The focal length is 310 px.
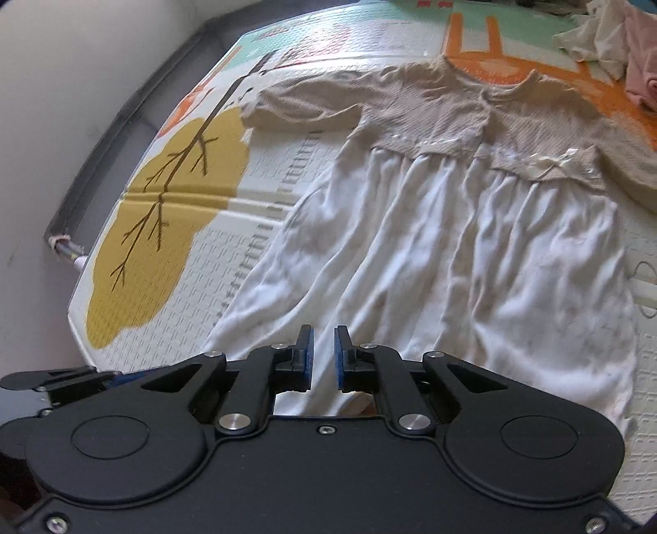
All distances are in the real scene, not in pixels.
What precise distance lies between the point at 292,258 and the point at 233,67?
58.8cm

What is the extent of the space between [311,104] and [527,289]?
30.8 cm

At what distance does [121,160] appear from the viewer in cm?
120.5

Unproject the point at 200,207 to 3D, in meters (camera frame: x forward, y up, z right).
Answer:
(0.365, 0.070, -0.160)

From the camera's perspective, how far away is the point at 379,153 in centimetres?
27.8

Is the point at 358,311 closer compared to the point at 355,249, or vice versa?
the point at 358,311

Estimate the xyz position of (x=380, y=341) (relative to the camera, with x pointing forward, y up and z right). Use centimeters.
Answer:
(21.1, -5.6, 3.8)

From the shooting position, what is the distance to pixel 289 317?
0.243 metres

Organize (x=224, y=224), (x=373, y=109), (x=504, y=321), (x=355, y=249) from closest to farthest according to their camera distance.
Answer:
(x=504, y=321) < (x=355, y=249) < (x=373, y=109) < (x=224, y=224)

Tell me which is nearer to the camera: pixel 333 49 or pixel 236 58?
pixel 333 49

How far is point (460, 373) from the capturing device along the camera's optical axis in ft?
0.258

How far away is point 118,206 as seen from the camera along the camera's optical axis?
20.58 inches

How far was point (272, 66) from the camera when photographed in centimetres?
50.2

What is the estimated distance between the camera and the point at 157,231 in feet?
1.272

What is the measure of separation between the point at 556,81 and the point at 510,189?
0.168 metres

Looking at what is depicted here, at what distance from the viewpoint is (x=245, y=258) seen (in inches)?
11.89

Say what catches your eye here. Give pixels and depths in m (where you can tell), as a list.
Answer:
- plain white wall (61, 102)
- yellow tree (164, 214): 0.398 m
- foam play mat (236, 250): 0.311 m

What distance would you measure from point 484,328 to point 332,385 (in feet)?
0.372
